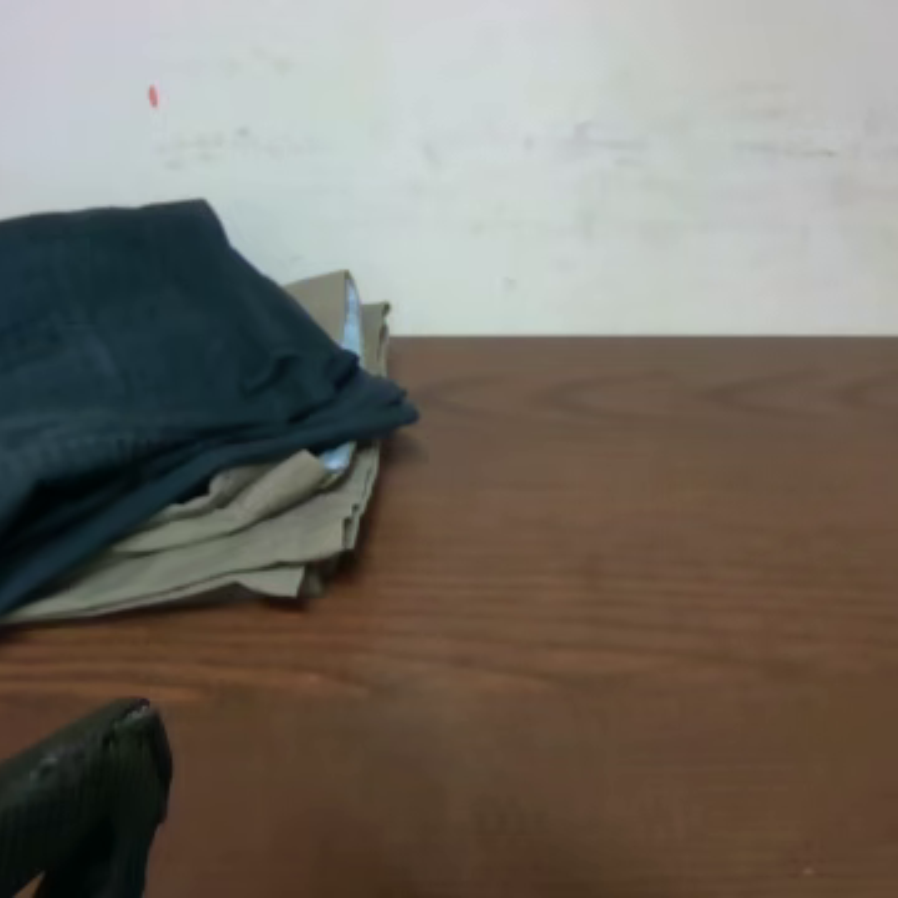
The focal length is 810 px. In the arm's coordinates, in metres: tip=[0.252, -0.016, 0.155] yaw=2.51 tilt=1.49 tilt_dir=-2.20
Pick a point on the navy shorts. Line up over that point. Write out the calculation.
Navy shorts: at (28, 375)
Spot straight below the gripper: below the image
Error right in the image ≈ -0.257 m
Error up in the image ≈ 0.297 m
Image right, in the arm's axes = (cos(yaw), sin(yaw)) = (cos(2.51), sin(2.51)) = (-0.807, 0.590)
Image up, in the arm's axes = (-sin(yaw), cos(yaw)) = (-0.590, -0.807)
Move = error right * image right + error up * image up = -0.257 * (-0.807, 0.590) + 0.297 * (-0.590, -0.807) = (0.032, -0.391) m
Goal = tip + move = (0.252, -0.016) + (0.032, -0.391) = (0.284, -0.407) m
Distance to move = sqrt(0.032^2 + (-0.391)^2) = 0.392 m
Lined up before moving (within 0.02 m)? 0.392 >= 0.02, so no
